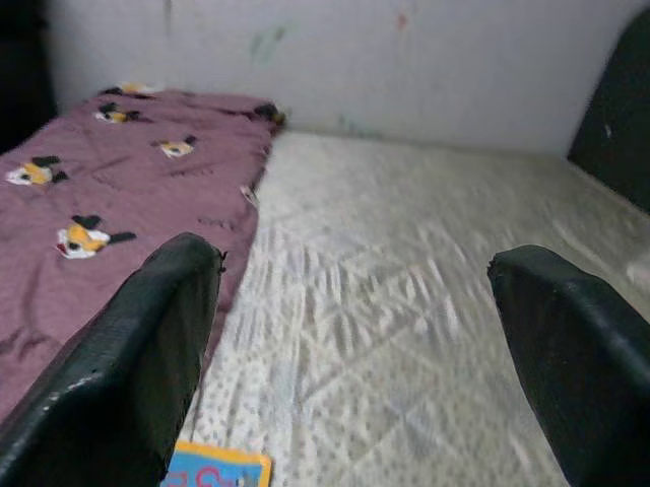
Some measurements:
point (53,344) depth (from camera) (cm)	50.0
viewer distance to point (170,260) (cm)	8.0
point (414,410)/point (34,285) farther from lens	point (34,285)
